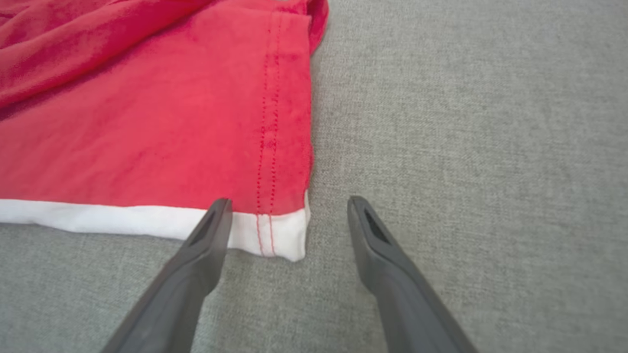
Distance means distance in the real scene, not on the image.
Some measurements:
### I want to know how far the point at [253, 316] is from the point at [13, 302].
0.11 m

### Determine whether the point at [516, 170] or the point at [137, 73] is closer to the camera.
the point at [516, 170]

### Judging from the image, how far is the point at [404, 332] from the point at [516, 170]?
0.08 m

### Tell me the distance from the viewpoint to the point at [253, 316].
0.09 m

### Camera distance of the point at [112, 2]?
0.16 m

### Which is farther away in this picture, the point at [404, 332] or the point at [270, 259]?
the point at [270, 259]

### The point at [137, 73] is how far from the point at [270, 259]?
0.14 m

### Is the point at [13, 302] less than 0.3 m from the camera? Answer yes or no.
yes

